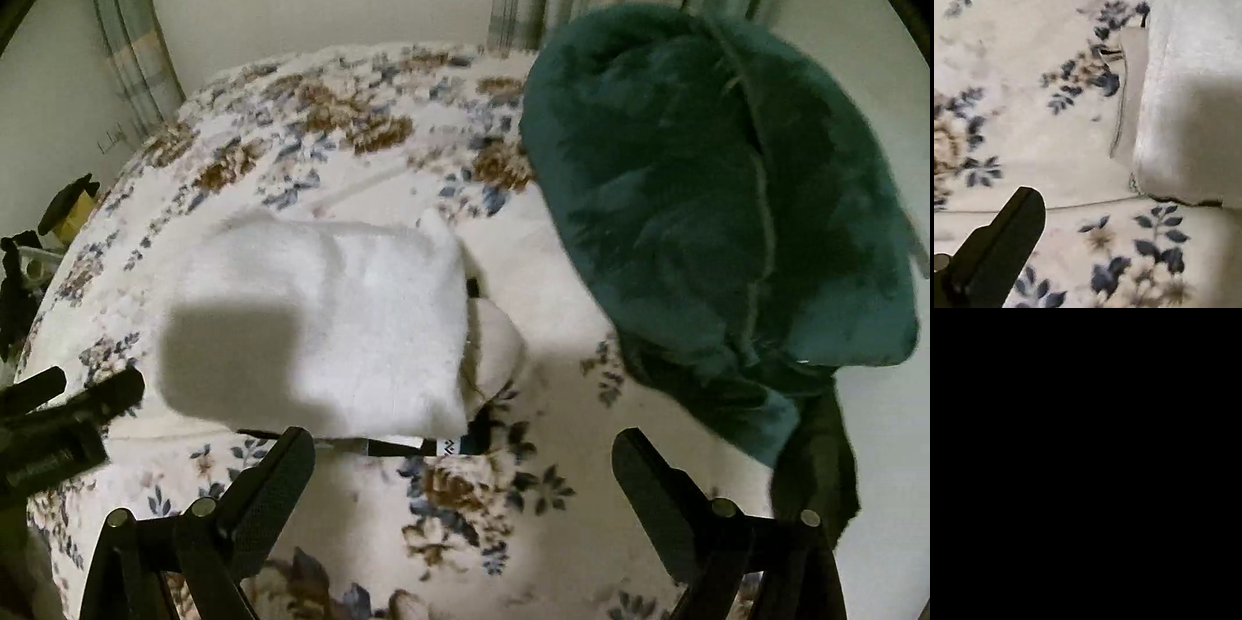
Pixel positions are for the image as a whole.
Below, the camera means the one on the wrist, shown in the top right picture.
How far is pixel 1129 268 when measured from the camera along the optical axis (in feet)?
1.174

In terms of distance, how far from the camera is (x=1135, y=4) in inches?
16.99

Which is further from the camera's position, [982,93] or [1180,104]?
[982,93]

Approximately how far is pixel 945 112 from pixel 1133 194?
0.936 ft

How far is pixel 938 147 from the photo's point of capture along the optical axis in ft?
1.473

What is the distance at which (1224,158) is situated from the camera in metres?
0.255

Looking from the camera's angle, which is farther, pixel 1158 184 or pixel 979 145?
pixel 979 145

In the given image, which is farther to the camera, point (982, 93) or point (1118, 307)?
point (982, 93)

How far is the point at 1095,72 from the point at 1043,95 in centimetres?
7.3

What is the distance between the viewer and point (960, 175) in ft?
1.411

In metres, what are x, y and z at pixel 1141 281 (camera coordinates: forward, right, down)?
(0.352, 0.050, 0.138)

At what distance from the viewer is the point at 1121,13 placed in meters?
0.434

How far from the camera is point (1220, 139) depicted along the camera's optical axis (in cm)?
25.3

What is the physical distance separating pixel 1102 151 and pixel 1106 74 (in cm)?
9.7

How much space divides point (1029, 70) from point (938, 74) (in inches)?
6.29

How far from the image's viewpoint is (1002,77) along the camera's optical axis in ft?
1.483

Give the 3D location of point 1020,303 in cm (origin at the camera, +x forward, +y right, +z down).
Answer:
(37.5, -8.8, 17.6)
